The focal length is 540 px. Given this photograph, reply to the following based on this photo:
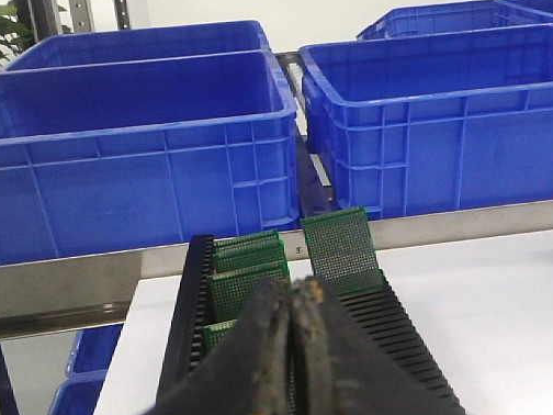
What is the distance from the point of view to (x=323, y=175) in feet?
2.610

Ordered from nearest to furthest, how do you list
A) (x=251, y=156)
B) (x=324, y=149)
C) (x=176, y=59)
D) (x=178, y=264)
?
(x=251, y=156)
(x=178, y=264)
(x=324, y=149)
(x=176, y=59)

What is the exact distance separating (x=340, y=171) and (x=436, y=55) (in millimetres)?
356

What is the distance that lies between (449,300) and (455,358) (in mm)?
92

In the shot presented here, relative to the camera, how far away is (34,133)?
0.852m

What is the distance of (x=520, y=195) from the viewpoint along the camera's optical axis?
2.137 ft

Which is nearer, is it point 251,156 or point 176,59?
point 251,156

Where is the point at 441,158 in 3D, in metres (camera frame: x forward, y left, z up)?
(0.616, -0.191, 0.056)

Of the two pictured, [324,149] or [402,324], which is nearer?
[402,324]

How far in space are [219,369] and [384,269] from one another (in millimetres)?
527

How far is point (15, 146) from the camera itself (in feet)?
1.812

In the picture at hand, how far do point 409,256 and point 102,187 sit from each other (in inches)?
13.85

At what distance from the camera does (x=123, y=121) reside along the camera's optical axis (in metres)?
0.858

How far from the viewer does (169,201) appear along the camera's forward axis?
0.605m

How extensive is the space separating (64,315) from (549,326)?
0.520m

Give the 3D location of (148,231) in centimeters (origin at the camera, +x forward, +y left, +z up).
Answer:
(62.1, 14.6, -2.7)

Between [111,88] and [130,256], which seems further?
[111,88]

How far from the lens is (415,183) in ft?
2.061

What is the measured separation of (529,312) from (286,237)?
0.265 m

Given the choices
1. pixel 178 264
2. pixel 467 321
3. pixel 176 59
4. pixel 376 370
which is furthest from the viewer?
pixel 176 59

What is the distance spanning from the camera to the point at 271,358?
88 mm

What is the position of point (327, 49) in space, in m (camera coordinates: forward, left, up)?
(0.843, -0.081, 0.249)

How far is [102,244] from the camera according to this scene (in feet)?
2.041
